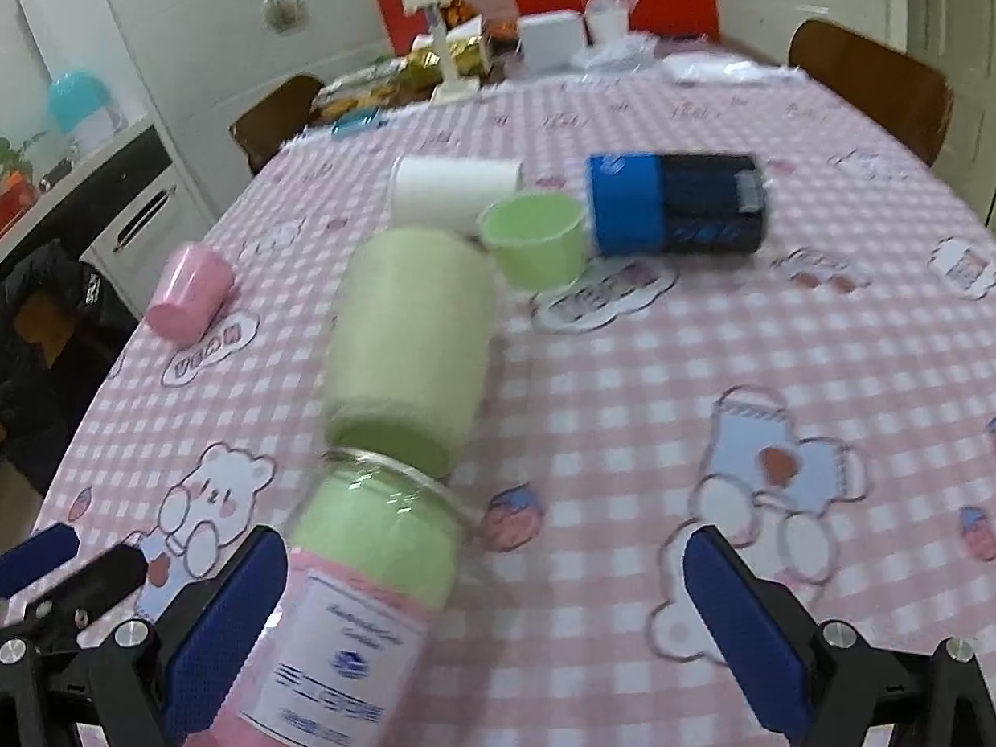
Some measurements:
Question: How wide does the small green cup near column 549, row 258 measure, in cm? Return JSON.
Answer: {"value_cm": 6.2}

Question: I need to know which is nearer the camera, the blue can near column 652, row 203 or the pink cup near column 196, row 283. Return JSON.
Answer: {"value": "blue can"}

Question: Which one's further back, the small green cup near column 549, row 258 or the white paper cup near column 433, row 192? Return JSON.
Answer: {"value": "white paper cup"}

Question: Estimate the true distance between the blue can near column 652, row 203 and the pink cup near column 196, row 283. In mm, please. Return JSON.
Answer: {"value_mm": 343}

